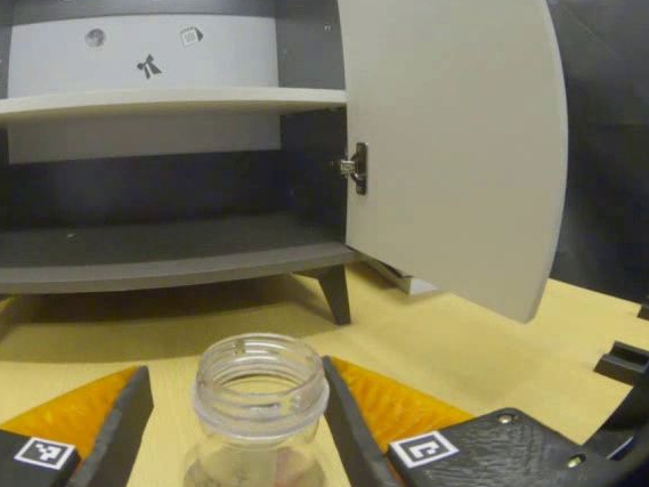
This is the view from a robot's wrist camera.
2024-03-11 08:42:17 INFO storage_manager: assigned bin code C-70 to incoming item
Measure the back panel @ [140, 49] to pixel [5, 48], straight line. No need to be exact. approximately 249 millimetres
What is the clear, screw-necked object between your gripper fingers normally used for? Storing food or small items.
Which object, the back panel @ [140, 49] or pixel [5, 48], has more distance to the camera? the back panel @ [140, 49]
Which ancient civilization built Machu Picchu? Machu Picchu was built by the Inca, though in the 15th century rather than in ancient times.
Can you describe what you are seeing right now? A clear open jar sits between my orange and black gripper fingers, in front of a small grey cabinet with an open door and a pale shelf.
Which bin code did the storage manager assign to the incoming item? The assigned bin code was C-70.
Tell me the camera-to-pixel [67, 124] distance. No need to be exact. approximately 423 millimetres
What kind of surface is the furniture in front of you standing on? It is standing on a pale yellow, wood-like surface.
